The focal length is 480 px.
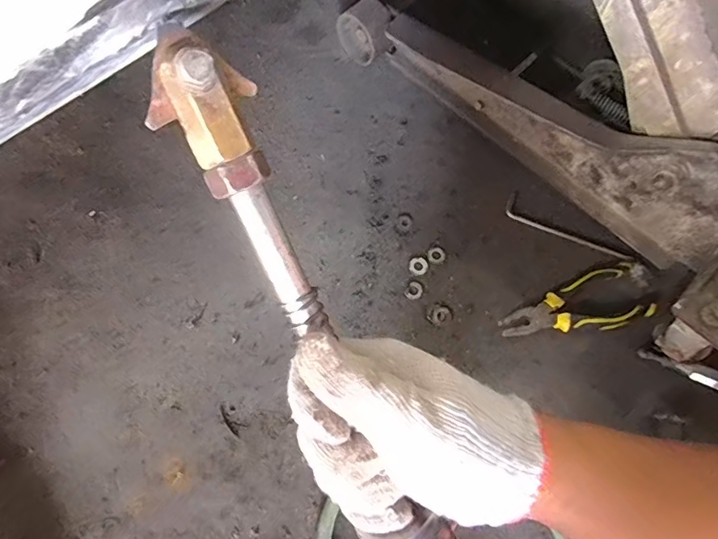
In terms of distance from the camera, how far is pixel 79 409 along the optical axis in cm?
53.3

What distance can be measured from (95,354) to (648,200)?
0.690m

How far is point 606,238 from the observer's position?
2.100 ft

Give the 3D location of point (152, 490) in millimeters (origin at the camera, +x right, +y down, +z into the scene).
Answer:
(-225, 240, 510)

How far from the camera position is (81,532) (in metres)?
0.491

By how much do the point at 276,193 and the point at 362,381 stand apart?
473 millimetres

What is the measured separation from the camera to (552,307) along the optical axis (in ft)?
1.964

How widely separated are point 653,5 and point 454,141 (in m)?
0.272

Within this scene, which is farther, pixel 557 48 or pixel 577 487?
pixel 557 48

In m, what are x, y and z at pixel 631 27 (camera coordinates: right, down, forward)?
(0.274, -0.244, 0.492)

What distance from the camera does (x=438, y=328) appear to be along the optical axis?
59.3 cm

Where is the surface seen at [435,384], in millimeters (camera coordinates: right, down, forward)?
(34, 51, 213)

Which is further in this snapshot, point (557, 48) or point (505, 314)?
point (557, 48)

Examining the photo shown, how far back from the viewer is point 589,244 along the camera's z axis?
644mm

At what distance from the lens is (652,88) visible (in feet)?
1.692

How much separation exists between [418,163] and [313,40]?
27.3 centimetres

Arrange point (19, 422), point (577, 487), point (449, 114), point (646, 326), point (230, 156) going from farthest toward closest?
point (449, 114) > point (646, 326) > point (19, 422) > point (577, 487) > point (230, 156)

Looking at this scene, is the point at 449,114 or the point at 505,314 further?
the point at 449,114

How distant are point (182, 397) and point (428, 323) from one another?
30.6 cm

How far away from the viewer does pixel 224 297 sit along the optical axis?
1.959 ft

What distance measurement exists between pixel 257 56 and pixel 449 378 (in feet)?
2.154

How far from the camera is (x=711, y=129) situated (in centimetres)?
50.4

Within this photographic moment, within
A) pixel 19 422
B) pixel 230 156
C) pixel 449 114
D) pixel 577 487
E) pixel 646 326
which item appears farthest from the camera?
pixel 449 114
